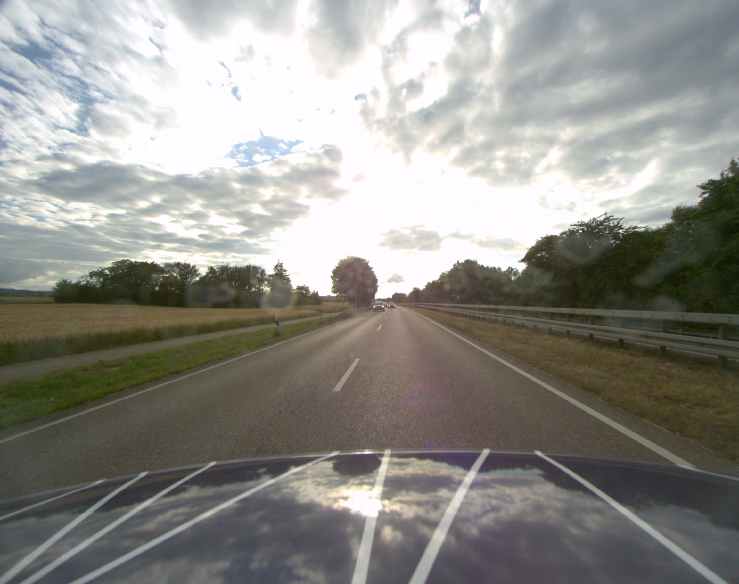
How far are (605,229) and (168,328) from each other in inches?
1381

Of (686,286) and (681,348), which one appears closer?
(681,348)

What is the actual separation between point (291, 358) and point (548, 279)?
1246 inches

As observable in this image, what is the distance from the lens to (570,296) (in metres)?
31.1

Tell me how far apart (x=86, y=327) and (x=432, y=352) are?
21205 mm

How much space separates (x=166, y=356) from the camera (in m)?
13.7

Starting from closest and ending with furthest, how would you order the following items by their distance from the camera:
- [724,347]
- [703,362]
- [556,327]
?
[724,347], [703,362], [556,327]

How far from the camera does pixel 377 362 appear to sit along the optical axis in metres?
7.99

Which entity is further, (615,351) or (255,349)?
(255,349)

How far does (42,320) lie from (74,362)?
612 inches

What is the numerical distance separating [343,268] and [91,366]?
175 feet

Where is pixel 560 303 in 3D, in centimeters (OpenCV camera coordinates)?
(2245, 134, 3258)

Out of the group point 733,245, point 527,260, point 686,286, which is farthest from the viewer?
point 527,260

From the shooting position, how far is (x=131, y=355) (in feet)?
46.8

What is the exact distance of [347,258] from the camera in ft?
216

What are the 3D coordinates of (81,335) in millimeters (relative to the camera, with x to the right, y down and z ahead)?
(-13449, 2088, 14617)

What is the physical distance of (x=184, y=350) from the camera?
15220 millimetres

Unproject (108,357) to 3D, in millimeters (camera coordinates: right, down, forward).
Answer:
(-11469, 2943, 13640)

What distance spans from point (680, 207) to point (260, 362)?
4917 centimetres

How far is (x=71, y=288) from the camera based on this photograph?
5791 cm

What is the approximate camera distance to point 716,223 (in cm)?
1368

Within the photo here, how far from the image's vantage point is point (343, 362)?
26.6 ft
